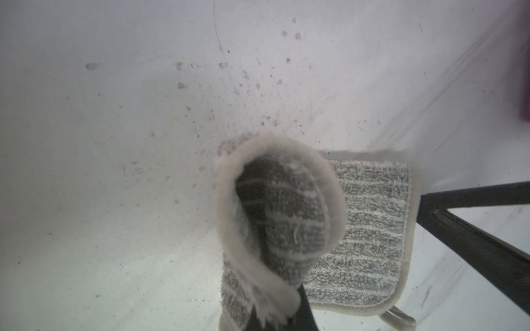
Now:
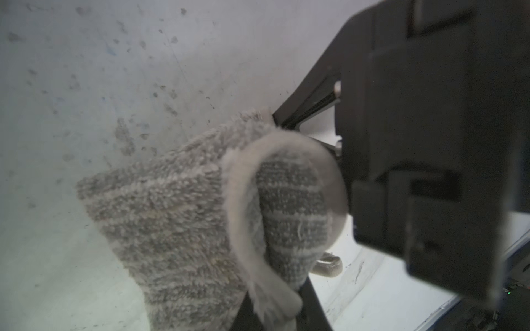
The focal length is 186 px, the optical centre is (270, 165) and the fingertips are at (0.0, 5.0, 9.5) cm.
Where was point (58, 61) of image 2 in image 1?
[204, 100]
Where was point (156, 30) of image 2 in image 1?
[268, 75]
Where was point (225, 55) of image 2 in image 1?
[317, 92]
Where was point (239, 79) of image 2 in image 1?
[325, 111]
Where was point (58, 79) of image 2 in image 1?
[203, 113]
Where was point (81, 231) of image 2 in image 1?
[203, 224]
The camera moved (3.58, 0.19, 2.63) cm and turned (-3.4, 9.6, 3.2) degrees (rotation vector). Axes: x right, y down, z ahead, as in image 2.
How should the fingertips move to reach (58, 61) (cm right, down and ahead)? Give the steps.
Same point in image 1: (204, 100)
Lens distortion: small
Without the rotation = (204, 100) rotated by (3.4, -9.6, -3.2) degrees = (160, 87)
Shift in x = 160 - 58 = 102 px
Pixels from centre = 160 - 270 = -110 px
Depth = (focal length · move right - pixels from centre · move ahead) / shift = (186 · 3.58 - (-110) · 2.63) / 102 = (665.88 - (-289.3)) / 102 = 955.18 / 102 = 9.4 cm
Right of the camera ≈ -10.8 cm
Down from the camera ≈ -4.9 cm
From the fingertips = (right, down, depth) - fingertips = (-10.8, -4.9, 9.4) - (0.0, 5.0, 9.5) = (-10.8, -9.9, -0.1) cm
Between the fingers? no
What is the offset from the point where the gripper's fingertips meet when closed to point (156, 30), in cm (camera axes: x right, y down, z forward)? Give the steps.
Same point in image 1: (268, 75)
Lens distortion: small
Without the rotation = (268, 75) rotated by (3.4, -9.6, -3.2) degrees = (230, 60)
Shift in x = 230 - 156 = 74 px
Pixels from centre = 230 - 270 = -40 px
Depth = (focal length · move right - pixels from centre · move ahead) / shift = (186 · 3.58 - (-40) · 2.63) / 74 = (665.88 - (-105.2)) / 74 = 771.08 / 74 = 10.4 cm
Right of the camera ≈ -6.4 cm
Down from the camera ≈ -7.1 cm
From the fingertips = (right, down, depth) - fingertips = (-6.4, -7.1, 10.4) - (0.0, 5.0, 9.5) = (-6.4, -12.1, 0.9) cm
Between the fingers? no
